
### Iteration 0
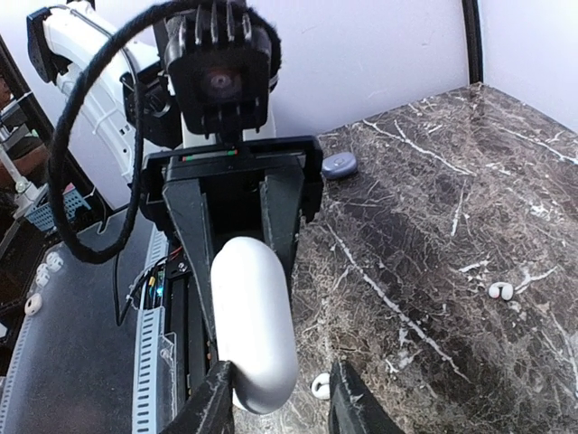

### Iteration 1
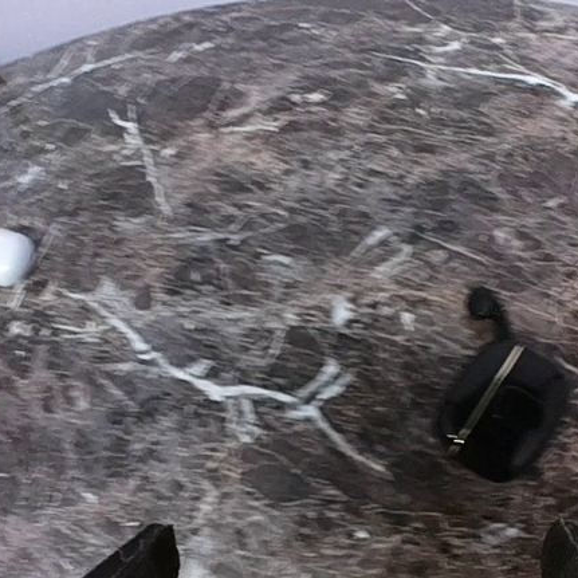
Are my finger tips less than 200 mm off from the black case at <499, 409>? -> Yes.
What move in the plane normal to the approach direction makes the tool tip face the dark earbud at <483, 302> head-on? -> About 53 mm right and 11 mm up.
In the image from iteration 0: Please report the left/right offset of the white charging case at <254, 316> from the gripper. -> Estimate: 10 mm left.
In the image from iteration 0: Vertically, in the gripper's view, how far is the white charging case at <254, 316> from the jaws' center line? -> Roughly 8 mm up.
